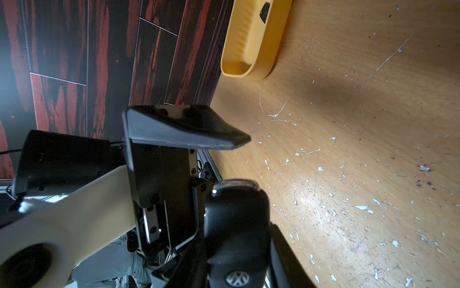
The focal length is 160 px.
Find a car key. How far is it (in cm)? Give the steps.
Position in the image: (236, 229)
Edges: (204, 234), (270, 233)
Size in the image = √((270 − 204)² + (234 − 233)²) = 66 px
Real size ≈ 3.1 cm
Distance from the camera = focal length × real size ÷ size in the image = 160 × 3.1 ÷ 66 = 7.5 cm
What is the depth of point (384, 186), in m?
0.21
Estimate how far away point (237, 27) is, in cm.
44.2
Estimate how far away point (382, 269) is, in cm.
20.4
